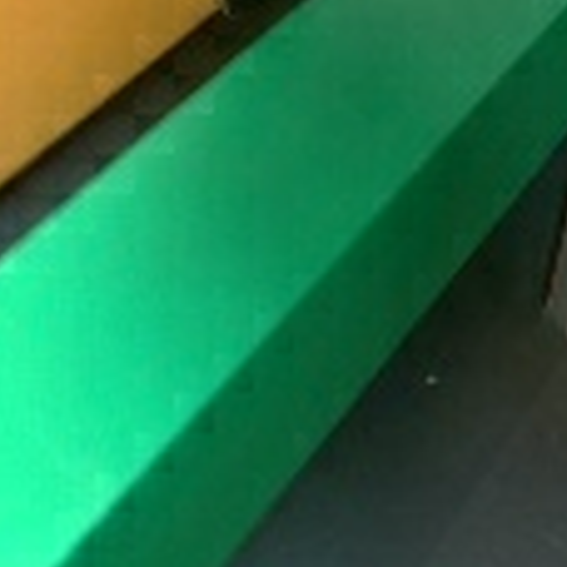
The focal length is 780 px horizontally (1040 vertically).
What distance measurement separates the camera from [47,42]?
0.553 feet

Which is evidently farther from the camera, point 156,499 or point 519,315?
point 519,315

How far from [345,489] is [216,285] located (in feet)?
0.138

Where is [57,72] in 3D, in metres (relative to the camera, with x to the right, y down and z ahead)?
(-0.049, -0.035, 0.174)

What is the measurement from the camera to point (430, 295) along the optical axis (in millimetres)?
154

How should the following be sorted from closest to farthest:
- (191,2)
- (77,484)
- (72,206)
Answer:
(77,484), (72,206), (191,2)

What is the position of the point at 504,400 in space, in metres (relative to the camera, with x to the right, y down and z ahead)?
(0.043, 0.017, 0.147)

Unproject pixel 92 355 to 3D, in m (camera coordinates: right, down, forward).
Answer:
(-0.026, 0.008, 0.112)

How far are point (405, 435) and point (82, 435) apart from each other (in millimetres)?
63

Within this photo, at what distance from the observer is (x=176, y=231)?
0.122 meters

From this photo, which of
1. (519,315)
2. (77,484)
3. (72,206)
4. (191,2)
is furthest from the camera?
(191,2)

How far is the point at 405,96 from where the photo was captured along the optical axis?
5.30 inches

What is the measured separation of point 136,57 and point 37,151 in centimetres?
2.9

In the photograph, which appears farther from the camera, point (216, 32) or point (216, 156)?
point (216, 32)

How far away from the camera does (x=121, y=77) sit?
0.188 meters

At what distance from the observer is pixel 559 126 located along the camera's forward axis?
0.173 meters

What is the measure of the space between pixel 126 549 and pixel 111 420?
0.044ft

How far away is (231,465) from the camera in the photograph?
0.120m

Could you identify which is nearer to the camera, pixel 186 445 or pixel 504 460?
pixel 186 445

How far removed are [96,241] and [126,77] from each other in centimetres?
7.5

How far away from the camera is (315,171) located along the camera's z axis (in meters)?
0.127

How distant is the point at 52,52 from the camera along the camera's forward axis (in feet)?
0.559
